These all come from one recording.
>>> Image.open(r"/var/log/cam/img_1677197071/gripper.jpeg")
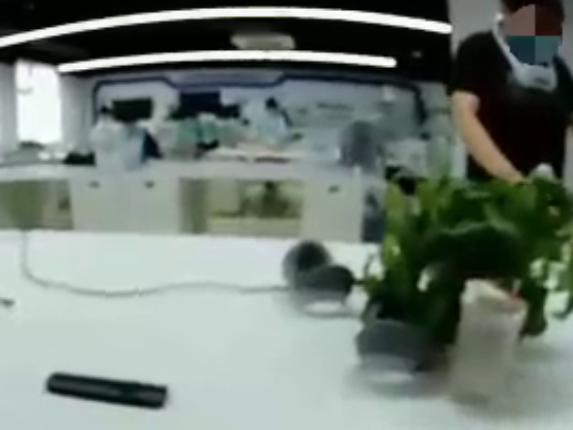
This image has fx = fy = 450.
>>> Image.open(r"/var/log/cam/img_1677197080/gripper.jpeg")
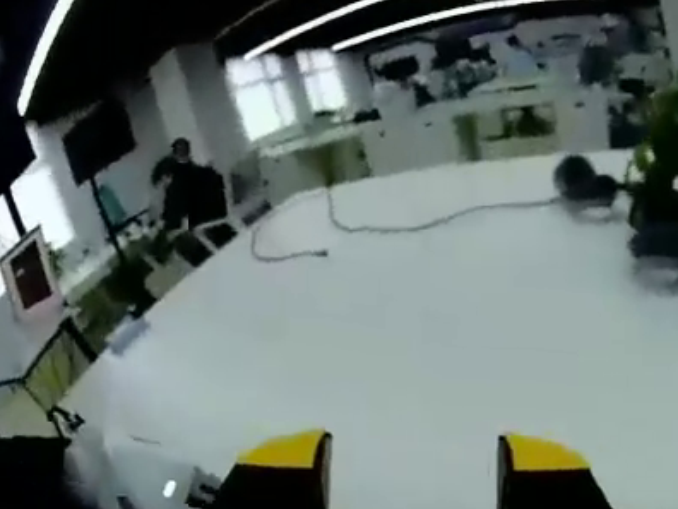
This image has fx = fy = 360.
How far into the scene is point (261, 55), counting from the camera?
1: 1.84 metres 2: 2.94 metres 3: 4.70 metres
3
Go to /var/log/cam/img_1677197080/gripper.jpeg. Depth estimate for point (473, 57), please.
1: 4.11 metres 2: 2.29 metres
1
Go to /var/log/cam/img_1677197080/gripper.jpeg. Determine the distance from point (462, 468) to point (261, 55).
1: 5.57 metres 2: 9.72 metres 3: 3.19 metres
1
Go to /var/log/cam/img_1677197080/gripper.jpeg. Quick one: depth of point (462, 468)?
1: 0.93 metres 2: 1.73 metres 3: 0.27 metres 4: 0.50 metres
3
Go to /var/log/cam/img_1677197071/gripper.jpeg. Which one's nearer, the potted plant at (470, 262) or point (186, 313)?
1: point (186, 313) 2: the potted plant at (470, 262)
2
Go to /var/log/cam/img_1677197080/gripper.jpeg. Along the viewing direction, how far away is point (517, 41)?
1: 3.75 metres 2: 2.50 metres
1
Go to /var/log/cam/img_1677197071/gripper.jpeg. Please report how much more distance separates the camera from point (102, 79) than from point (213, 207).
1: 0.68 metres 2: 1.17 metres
2
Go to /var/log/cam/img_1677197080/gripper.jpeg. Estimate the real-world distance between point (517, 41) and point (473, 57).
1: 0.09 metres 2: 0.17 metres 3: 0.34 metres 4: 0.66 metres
4
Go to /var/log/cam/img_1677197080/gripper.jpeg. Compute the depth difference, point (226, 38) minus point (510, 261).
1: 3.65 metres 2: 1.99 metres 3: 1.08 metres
1
